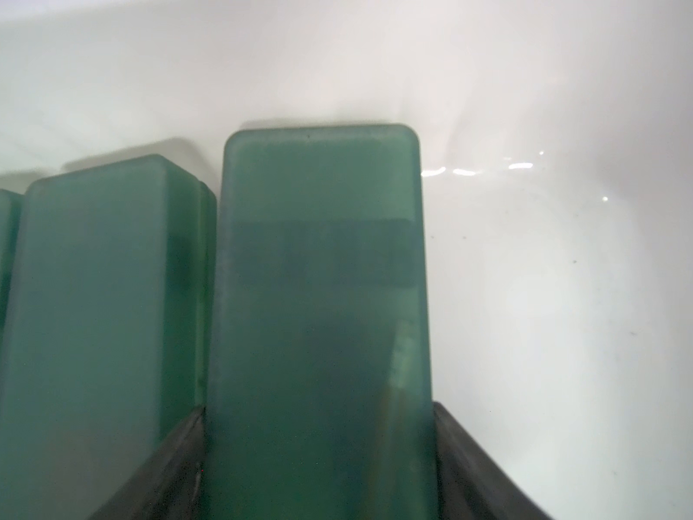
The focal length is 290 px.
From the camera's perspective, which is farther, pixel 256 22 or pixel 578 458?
pixel 578 458

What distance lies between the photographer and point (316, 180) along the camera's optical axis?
0.10 meters

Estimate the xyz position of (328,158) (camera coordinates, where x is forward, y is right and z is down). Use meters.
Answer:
(0.096, -0.006, -0.031)

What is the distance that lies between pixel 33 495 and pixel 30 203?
0.305 ft

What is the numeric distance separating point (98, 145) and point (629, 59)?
176mm

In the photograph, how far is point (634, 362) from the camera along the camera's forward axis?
0.12m

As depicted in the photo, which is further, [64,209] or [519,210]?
[519,210]

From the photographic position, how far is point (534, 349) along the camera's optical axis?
0.388ft

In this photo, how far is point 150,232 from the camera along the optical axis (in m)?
0.10

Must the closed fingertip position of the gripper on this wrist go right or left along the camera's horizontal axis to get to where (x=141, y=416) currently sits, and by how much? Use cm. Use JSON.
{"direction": "left", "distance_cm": 5.5}

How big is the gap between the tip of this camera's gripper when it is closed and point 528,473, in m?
0.08

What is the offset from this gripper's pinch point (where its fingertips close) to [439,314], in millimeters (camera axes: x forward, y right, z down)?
(25, 46, -29)

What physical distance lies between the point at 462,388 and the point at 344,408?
0.06 meters

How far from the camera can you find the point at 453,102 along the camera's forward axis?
101 millimetres

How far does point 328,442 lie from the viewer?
3.13 inches

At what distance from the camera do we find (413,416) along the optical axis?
8.1 centimetres

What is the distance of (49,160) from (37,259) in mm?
37

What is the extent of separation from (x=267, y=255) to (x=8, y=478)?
0.11 meters

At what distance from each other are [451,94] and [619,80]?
0.167ft

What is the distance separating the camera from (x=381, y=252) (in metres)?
0.09

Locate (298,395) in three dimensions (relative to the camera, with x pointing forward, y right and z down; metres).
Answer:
(0.081, -0.014, 0.035)

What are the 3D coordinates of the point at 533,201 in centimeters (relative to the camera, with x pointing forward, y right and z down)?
(12.9, 7.6, -2.3)

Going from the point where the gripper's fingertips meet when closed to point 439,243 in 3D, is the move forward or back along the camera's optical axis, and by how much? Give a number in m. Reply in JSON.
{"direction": "forward", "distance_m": 0.031}

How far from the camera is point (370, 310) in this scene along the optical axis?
87 millimetres

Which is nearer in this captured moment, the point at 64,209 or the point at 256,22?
the point at 256,22
